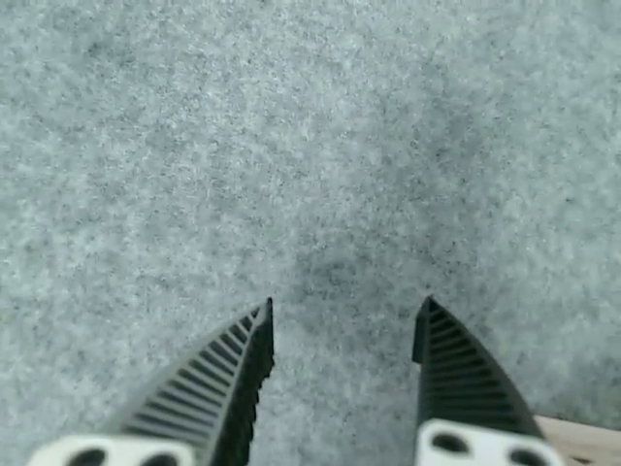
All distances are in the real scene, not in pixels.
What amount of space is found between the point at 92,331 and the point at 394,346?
0.116m

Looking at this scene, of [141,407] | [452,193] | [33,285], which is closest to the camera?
[141,407]

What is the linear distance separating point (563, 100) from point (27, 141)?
224 millimetres

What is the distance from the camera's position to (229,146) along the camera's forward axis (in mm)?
172

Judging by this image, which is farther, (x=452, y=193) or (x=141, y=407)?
(x=452, y=193)

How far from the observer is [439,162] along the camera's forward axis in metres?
0.189

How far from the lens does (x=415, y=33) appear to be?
0.622 ft

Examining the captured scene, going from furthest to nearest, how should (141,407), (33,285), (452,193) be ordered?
(452,193) > (33,285) > (141,407)

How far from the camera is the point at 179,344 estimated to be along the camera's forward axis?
0.165 m

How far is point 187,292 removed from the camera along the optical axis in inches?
6.56

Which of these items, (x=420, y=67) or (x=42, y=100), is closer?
(x=42, y=100)

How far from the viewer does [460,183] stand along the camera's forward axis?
0.190 meters

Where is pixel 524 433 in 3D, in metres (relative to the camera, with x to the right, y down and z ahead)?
(0.038, 0.035, 0.077)

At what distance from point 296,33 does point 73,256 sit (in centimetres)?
12.2

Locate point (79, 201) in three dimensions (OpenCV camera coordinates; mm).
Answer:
(-84, -12, 161)

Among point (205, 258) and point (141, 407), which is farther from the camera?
point (205, 258)

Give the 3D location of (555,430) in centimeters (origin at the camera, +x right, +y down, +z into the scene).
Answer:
(10.4, 8.3, 18.5)

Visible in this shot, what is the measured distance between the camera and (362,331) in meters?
0.179

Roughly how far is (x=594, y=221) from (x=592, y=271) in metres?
0.023

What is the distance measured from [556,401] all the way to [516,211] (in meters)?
0.085

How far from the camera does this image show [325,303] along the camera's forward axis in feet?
0.579

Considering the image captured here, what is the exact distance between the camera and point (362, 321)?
0.587ft

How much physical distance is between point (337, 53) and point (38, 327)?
0.508ft
